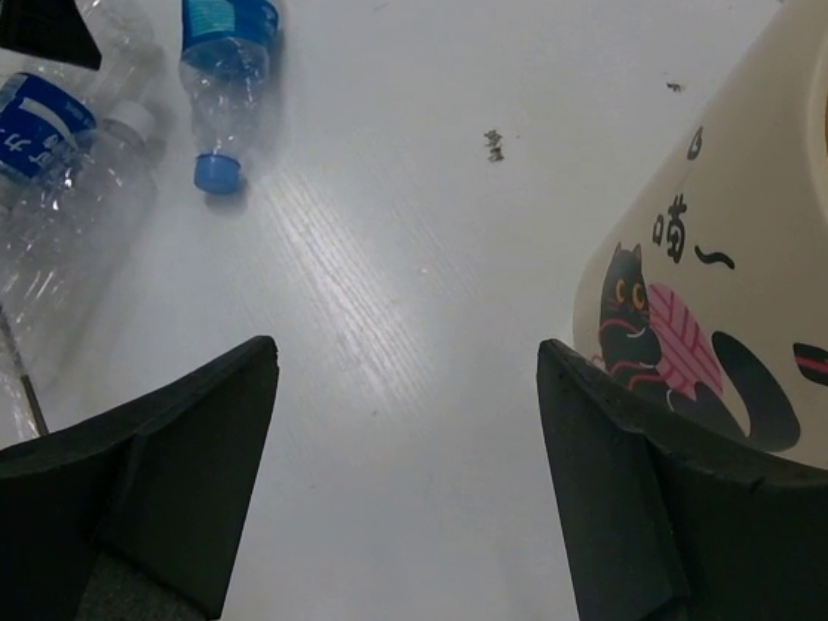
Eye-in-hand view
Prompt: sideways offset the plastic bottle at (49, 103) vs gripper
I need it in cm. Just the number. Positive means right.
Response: -27

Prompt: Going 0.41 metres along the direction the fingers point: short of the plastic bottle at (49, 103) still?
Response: No.

